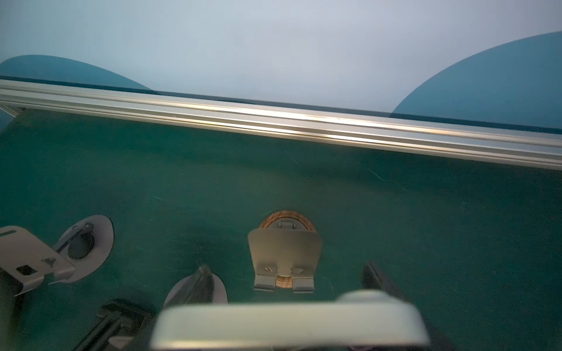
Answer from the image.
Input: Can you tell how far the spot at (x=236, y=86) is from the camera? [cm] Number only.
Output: 30.6
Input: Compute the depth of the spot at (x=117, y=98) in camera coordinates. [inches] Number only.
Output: 12.1
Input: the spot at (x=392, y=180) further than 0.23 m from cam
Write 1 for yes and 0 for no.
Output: 1
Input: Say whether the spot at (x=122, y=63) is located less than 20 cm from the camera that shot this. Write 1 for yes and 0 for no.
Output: 0
